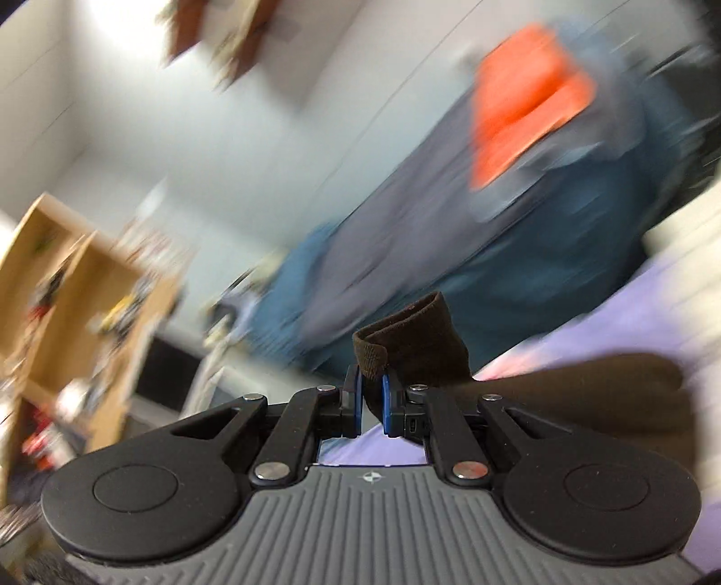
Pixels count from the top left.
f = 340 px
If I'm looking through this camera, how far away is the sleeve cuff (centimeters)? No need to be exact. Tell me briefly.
The camera is 15 centimeters from the sleeve cuff.
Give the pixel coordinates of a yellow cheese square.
There isn't a yellow cheese square in this view.
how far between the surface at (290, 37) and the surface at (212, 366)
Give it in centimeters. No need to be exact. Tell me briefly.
Around 124 centimeters, point to point.
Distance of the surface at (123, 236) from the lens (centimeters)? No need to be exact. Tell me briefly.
It's roughly 187 centimeters from the lens.
